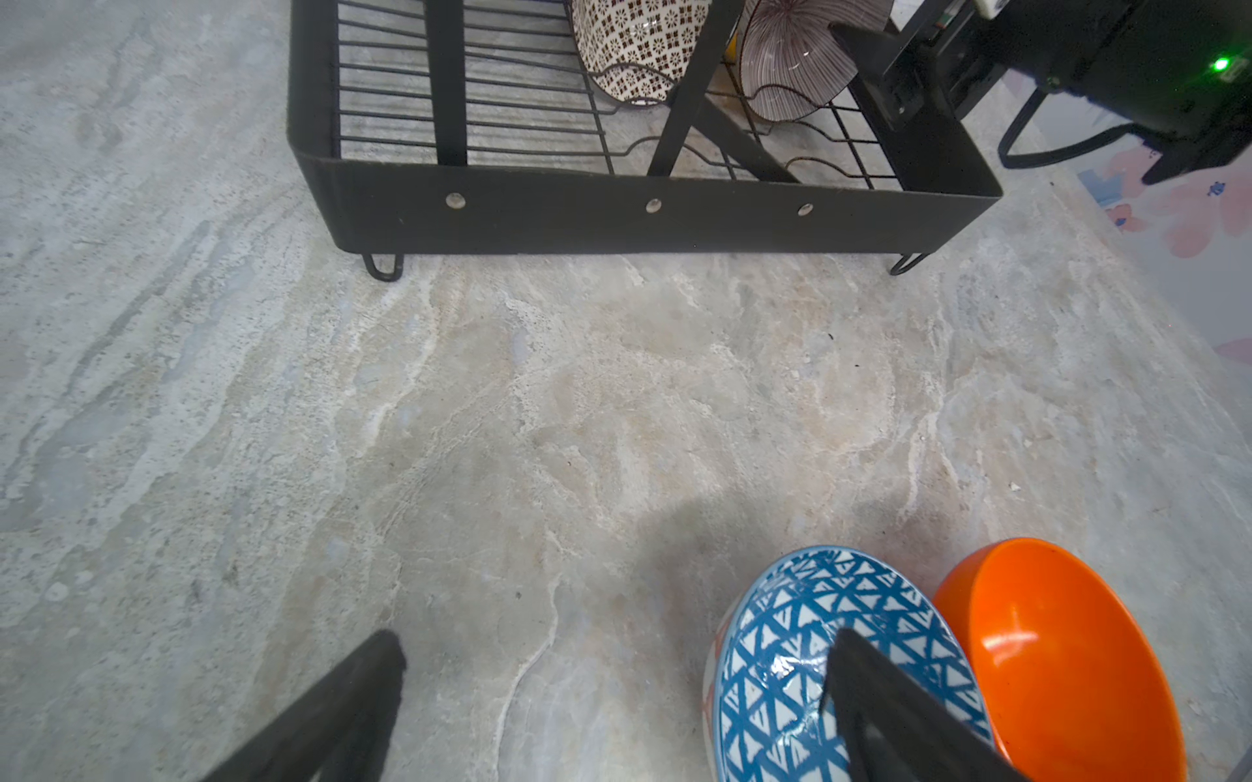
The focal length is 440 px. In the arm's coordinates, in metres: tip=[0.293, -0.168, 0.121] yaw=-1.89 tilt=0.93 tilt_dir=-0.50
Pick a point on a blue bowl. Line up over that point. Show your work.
Blue bowl: pixel (828, 588)
Spot straight below the gripper: (549, 638)
Gap right in the picture ≈ 0.124 m
Gap up in the picture ≈ 0.018 m
Picture right, in the arm's axes = (cos(yaw), sin(yaw)) = (cos(-1.89), sin(-1.89)) = (-0.314, -0.949)
Picture up, in the arm's axes = (-sin(yaw), cos(yaw)) = (0.949, -0.314)
Move = gap right × picture right + gap up × picture up = 0.124 × (-0.314, -0.949) + 0.018 × (0.949, -0.314) = (-0.022, -0.123) m
New position = tip + move = (0.293, -0.168) + (-0.022, -0.123) = (0.271, -0.291) m
Distance to move = √((-0.022)² + (-0.123)²) = 0.125 m
Lined up before moving (within 0.02 m)? 0.125 ≥ 0.02, so no
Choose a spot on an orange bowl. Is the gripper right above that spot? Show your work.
Orange bowl: pixel (1063, 661)
Spot straight below the gripper: (549, 638)
Gap right in the picture ≈ 0.258 m
Gap up in the picture ≈ -0.013 m
Picture right, in the arm's axes = (cos(yaw), sin(yaw)) = (cos(-1.89), sin(-1.89)) = (-0.314, -0.949)
Picture up, in the arm's axes = (-sin(yaw), cos(yaw)) = (0.949, -0.314)
Move = gap right × picture right + gap up × picture up = 0.258 × (-0.314, -0.949) + (-0.013) × (0.949, -0.314) = (-0.093, -0.241) m
New position = tip + move = (0.293, -0.168) + (-0.093, -0.241) = (0.200, -0.409) m
Distance to move = √((-0.093)² + (-0.241)²) = 0.258 m
Lined up (within 0.02 m)? 0.258 ≥ 0.02, so no
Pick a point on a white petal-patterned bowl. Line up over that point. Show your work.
White petal-patterned bowl: pixel (632, 36)
Spot straight below the gripper: (549, 638)
Gap right in the picture ≈ 0.035 m
Gap up in the picture ≈ 0.372 m
Picture right, in the arm's axes = (cos(yaw), sin(yaw)) = (cos(-1.89), sin(-1.89)) = (-0.314, -0.949)
Picture up, in the arm's axes = (-sin(yaw), cos(yaw)) = (0.949, -0.314)
Move = gap right × picture right + gap up × picture up = 0.035 × (-0.314, -0.949) + 0.372 × (0.949, -0.314) = (0.342, -0.150) m
New position = tip + move = (0.293, -0.168) + (0.342, -0.150) = (0.635, -0.318) m
Distance to move = √(0.342² + (-0.150)²) = 0.373 m
Lined up before moving (within 0.02 m)? 0.373 ≥ 0.02, so no
